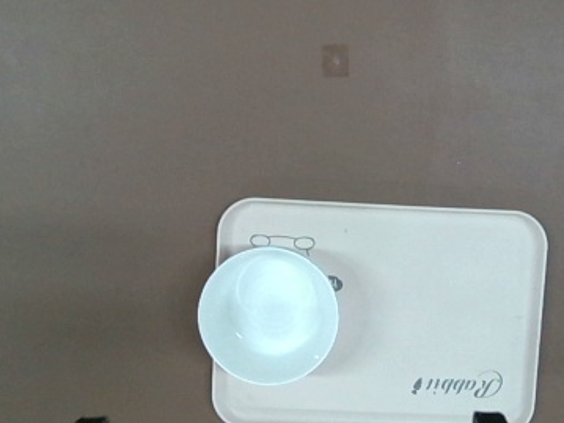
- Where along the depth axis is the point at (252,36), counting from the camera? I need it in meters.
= 0.553
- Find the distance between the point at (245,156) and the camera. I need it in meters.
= 0.565
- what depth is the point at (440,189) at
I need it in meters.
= 0.557
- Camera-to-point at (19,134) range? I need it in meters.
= 0.576
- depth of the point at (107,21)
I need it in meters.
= 0.560
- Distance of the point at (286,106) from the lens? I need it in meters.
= 0.558
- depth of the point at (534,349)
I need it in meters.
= 0.566
